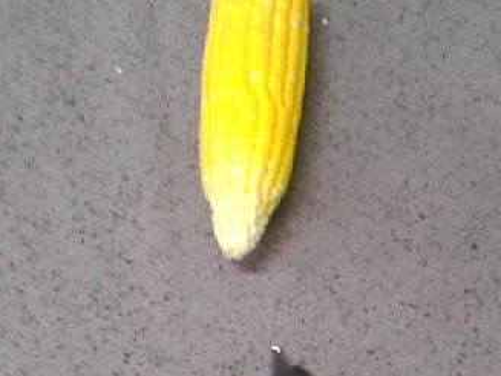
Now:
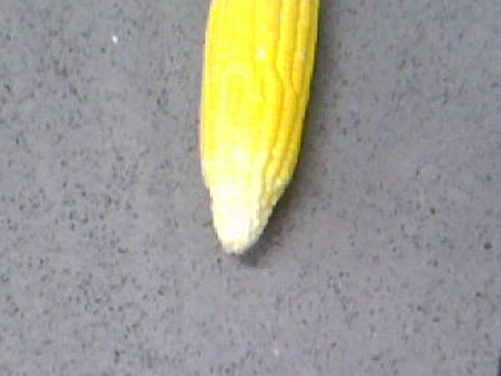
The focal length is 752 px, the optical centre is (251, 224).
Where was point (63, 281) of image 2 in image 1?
[75, 291]
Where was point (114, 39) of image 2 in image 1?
[118, 70]
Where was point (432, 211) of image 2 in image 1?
[421, 216]
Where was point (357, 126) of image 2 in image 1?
[348, 141]
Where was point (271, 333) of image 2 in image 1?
[271, 332]
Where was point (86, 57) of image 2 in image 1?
[92, 87]
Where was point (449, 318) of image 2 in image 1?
[439, 313]
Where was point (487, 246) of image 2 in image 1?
[474, 246]
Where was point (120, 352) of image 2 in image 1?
[129, 353]
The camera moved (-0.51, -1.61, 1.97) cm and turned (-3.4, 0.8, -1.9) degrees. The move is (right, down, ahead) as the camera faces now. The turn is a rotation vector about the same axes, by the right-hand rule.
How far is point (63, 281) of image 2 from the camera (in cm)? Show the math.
In image 1: (75, 291)
Lens distortion: small
Corrected for the turn = (75, 291) rotated by (3.4, -0.8, 1.9) degrees = (63, 240)
Disparity in y = 240 - 281 = -41 px
Pixels from centre = 240 - 224 = 16 px
Depth = (focal length * move down - pixels from centre * move ahead) / disparity = (752 * (-1.61) - 16 * 1.97) / (-41) = (-1210.72 - 31.52) / (-41) = -1242.24 / (-41) = 30.3 cm
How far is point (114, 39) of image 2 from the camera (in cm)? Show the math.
In image 1: (118, 70)
Lens distortion: small
Corrected for the turn = (118, 70) rotated by (3.4, -0.8, 1.9) degrees = (111, 18)
Disparity in y = 18 - 39 = -21 px
Pixels from centre = 18 - 224 = -206 px
Depth = (focal length * move down - pixels from centre * move ahead) / disparity = (752 * (-1.61) - (-206) * 1.97) / (-21) = (-1210.72 - (-405.82)) / (-21) = -804.9 / (-21) = 38.3 cm
